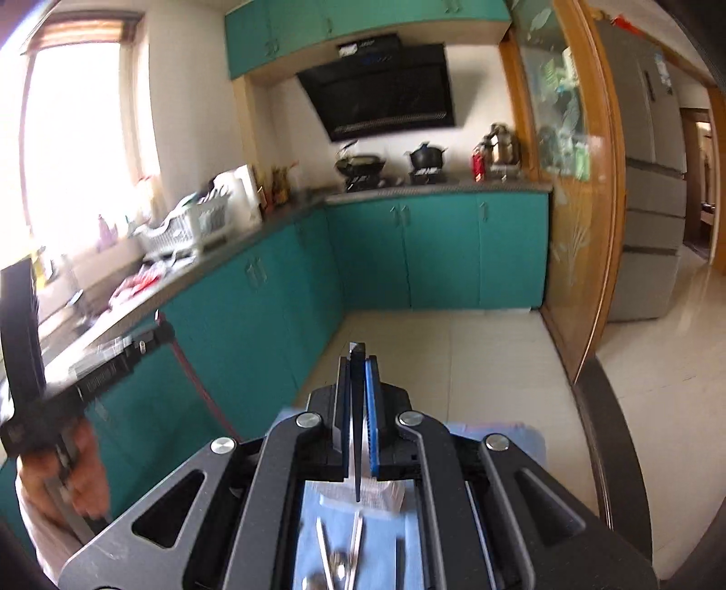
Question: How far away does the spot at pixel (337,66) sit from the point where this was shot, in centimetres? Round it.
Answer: approx. 122 cm

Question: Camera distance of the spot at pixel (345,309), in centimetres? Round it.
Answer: approx. 183 cm

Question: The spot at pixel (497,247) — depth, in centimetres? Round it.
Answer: approx. 139 cm

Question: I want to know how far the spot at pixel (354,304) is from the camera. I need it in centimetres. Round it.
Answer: approx. 181 cm

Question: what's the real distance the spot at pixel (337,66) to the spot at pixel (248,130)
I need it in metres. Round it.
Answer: approx. 0.70 m

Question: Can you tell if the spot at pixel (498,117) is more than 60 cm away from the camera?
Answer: yes

